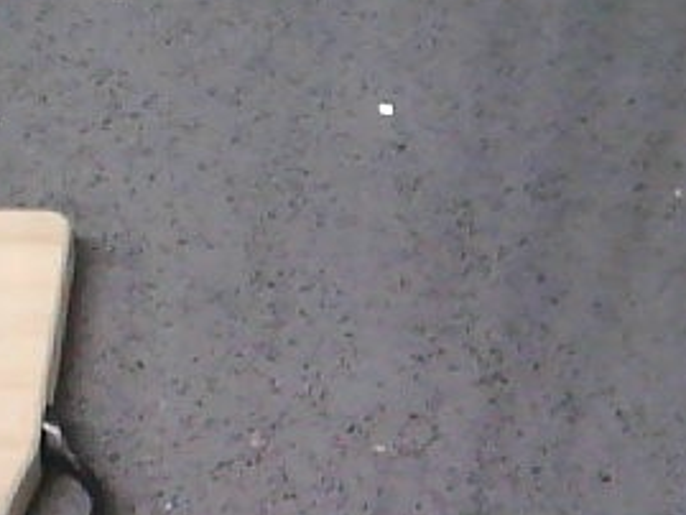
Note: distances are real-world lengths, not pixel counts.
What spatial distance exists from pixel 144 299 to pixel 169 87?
113 mm

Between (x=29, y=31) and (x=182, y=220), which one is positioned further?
(x=29, y=31)

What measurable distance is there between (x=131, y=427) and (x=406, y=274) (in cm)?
11.2

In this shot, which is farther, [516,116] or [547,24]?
[547,24]

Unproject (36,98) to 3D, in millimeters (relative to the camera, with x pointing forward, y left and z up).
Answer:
(486, 120, 63)

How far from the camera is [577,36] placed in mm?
532

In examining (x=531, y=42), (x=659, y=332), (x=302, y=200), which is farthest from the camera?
(x=531, y=42)

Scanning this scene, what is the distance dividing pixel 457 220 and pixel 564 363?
0.233 feet

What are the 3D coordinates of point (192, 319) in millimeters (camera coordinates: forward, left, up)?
(412, 50, -21)

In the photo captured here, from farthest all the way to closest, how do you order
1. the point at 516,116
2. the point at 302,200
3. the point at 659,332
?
the point at 516,116
the point at 302,200
the point at 659,332

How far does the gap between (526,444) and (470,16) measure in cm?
22.1

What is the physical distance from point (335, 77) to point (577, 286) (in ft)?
0.45

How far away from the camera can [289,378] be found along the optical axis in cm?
39.7

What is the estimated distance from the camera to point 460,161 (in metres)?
0.47

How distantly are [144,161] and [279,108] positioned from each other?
0.198 ft

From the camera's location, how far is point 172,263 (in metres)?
0.43

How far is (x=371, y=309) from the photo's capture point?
419 millimetres

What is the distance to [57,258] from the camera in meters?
0.40

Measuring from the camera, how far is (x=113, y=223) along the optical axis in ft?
1.45

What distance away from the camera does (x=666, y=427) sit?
39.3 cm

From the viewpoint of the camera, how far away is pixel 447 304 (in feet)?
1.39

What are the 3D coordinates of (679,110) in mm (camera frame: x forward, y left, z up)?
(500, -131, 57)

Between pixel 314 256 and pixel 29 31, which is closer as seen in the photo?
pixel 314 256
